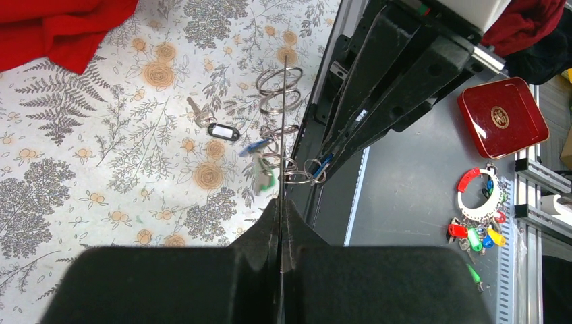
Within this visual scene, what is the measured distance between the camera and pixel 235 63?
486mm

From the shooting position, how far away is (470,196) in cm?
59.0

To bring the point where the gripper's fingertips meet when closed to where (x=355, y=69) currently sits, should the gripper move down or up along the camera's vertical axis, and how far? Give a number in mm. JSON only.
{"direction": "up", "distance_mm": 76}

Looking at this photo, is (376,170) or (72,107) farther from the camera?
(376,170)

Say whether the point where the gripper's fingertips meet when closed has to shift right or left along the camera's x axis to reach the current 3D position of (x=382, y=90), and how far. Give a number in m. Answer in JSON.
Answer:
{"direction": "right", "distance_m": 0.061}

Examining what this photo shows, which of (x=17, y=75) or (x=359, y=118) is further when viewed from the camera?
(x=17, y=75)

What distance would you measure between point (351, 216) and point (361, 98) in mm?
336

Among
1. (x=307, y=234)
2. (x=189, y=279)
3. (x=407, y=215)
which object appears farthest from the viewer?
(x=407, y=215)

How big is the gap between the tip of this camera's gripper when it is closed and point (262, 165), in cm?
31.1

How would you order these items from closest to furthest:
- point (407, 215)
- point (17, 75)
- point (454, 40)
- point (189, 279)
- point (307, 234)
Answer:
point (189, 279) → point (307, 234) → point (454, 40) → point (17, 75) → point (407, 215)

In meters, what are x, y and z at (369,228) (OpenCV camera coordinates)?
(0.139, 0.108, 0.492)

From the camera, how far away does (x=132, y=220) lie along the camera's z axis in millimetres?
378

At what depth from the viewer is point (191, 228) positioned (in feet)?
1.311

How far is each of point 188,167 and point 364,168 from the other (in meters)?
0.298

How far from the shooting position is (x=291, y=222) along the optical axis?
10.6 centimetres

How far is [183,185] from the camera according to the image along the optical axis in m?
0.410

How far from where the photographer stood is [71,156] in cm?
37.2

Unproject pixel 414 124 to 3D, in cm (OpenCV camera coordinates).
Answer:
(25.8, -8.2, 58.6)

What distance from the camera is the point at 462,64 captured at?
14.3cm

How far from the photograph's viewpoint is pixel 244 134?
18.12 inches

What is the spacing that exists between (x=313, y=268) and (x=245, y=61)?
50.2 cm

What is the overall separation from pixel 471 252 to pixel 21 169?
2.399 feet

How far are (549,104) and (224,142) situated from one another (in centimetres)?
295.2

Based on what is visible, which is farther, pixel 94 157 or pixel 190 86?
pixel 190 86

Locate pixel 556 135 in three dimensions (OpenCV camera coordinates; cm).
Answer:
(211.0, -23.3, 225.3)

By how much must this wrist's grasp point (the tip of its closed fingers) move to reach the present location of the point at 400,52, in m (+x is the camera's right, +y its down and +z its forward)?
(0.062, -0.078, 0.004)
